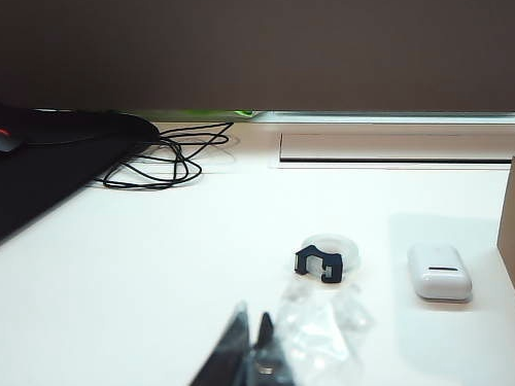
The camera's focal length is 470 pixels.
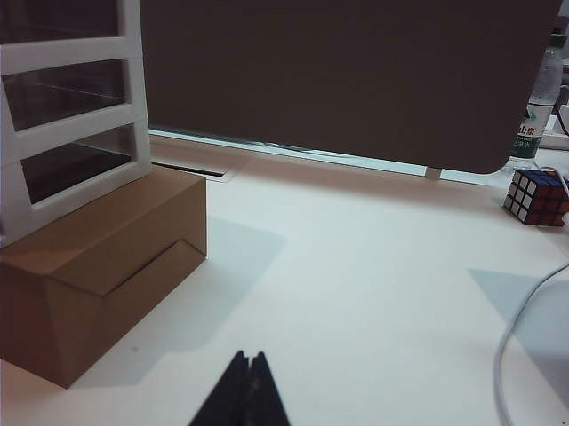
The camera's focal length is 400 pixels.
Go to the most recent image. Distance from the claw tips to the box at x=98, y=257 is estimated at 0.21 m.
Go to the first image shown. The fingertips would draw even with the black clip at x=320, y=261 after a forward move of 0.22 m.
